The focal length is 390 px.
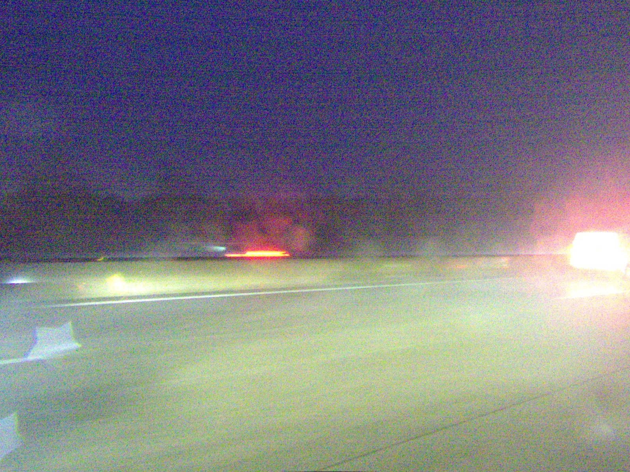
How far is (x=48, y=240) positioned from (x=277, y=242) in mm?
25152

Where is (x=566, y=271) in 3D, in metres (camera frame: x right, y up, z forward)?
(10.00, -1.37, 14.90)

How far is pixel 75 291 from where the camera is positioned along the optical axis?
29.5 ft

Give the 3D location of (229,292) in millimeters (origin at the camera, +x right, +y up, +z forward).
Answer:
(-2268, -1436, 10416)

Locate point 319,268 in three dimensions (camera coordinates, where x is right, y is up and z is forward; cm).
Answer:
(16, -98, 1215)

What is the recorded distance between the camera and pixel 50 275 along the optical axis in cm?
892

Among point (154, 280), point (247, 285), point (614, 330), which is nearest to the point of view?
point (614, 330)

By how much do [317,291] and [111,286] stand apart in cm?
510

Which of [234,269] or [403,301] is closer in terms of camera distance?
[403,301]

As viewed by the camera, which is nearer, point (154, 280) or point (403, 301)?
point (403, 301)

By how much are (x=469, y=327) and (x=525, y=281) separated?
732cm

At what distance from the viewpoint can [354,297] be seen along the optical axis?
9425 millimetres

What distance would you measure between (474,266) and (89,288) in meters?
13.4

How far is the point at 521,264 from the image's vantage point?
17.2 meters

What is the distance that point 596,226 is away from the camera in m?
14.4

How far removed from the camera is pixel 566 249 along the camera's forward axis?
49.1 ft

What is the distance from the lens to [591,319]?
7181mm

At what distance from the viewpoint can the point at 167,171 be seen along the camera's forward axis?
3667 centimetres

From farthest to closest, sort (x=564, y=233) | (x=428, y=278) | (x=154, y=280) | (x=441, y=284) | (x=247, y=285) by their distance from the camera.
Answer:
(x=564, y=233), (x=428, y=278), (x=441, y=284), (x=247, y=285), (x=154, y=280)

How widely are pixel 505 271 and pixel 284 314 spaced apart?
33.7 feet

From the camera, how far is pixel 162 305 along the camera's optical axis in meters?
8.22

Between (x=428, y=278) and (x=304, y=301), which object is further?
(x=428, y=278)

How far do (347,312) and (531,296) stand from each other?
17.9 ft
